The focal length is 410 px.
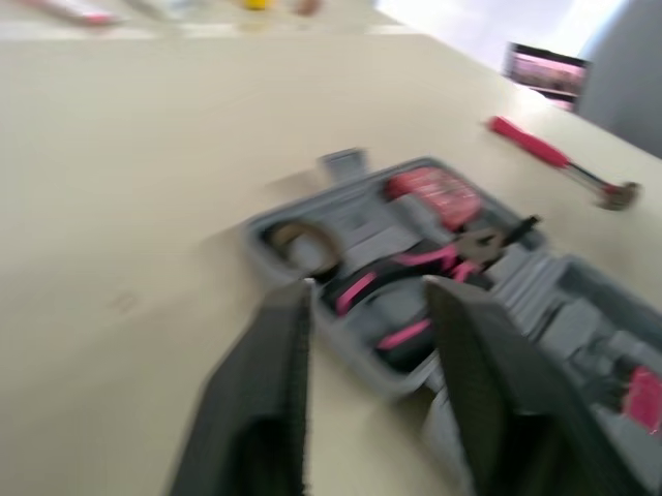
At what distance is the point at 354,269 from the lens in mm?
214

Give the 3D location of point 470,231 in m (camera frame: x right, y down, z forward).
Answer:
(0.093, -0.014, 0.279)

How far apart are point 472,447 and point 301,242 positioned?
15.3cm

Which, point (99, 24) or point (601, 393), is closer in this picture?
point (601, 393)

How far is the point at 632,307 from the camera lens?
0.260 meters

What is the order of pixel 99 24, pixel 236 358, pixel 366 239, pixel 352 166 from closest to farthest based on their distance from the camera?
pixel 236 358 → pixel 366 239 → pixel 352 166 → pixel 99 24

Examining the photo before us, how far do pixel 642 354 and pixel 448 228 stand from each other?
0.424 ft

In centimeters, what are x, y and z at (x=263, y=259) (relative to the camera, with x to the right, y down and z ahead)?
(-3.4, 0.4, 19.6)

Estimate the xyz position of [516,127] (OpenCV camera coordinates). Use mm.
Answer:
(215, -147, 475)

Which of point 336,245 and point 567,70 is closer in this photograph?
point 336,245

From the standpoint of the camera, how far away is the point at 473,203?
11.75 inches

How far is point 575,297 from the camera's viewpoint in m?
0.270

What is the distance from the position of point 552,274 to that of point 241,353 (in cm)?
24.6

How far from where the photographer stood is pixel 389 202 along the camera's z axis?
0.896 ft

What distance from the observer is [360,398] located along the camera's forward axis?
17.0 cm

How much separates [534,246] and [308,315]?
24.7cm

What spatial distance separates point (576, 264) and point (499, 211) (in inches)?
2.49

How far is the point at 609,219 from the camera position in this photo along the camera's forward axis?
0.392 meters

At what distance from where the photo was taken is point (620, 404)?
0.194 meters

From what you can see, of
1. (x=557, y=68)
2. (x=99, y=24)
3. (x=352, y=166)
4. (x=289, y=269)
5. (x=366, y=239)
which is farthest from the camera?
(x=557, y=68)

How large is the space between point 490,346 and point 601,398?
0.176 meters

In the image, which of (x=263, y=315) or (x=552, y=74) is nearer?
(x=263, y=315)

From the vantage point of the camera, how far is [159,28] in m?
0.426
